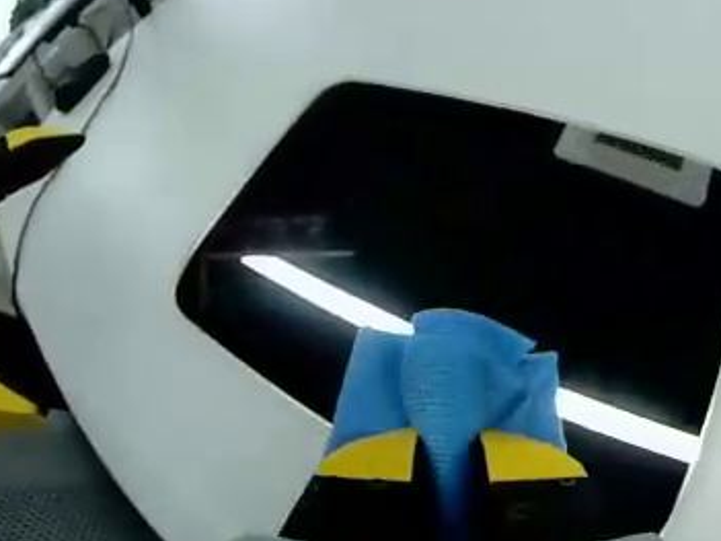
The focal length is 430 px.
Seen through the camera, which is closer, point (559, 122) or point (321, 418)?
point (321, 418)

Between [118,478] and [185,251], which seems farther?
[185,251]

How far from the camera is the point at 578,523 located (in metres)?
0.061

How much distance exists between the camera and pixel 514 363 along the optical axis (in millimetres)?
119

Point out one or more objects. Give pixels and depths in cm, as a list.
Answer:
- cloth [448,381]: 11.3 cm

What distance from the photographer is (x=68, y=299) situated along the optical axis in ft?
0.805

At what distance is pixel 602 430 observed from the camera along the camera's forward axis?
0.369ft

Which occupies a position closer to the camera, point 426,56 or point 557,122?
point 557,122

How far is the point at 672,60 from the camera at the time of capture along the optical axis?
17.4 centimetres

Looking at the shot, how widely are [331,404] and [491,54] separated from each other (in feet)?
0.667

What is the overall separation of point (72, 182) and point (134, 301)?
0.202 m

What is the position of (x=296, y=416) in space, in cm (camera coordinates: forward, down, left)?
(15.6, 5.5, 2.5)

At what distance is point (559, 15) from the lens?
0.722ft

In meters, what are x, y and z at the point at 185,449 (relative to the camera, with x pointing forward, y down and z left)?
(0.165, 0.076, 0.077)

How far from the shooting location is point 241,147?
248mm

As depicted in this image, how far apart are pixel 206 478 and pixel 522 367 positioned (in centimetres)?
13.1

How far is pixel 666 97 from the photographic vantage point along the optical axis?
165 mm

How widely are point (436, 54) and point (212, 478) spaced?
250mm
